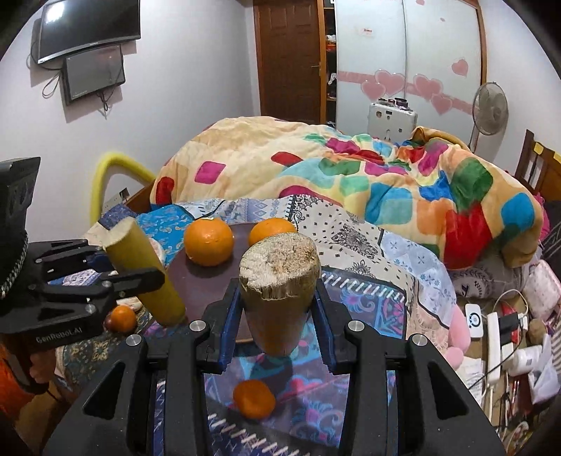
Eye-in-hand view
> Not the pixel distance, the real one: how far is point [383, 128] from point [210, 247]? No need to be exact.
157 centimetres
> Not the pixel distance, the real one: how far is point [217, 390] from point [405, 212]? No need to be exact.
49 centimetres
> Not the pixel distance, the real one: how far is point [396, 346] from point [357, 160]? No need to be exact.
67 centimetres
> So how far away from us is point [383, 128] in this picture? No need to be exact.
130 centimetres
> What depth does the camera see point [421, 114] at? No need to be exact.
133 centimetres
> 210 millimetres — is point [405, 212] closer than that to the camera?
No
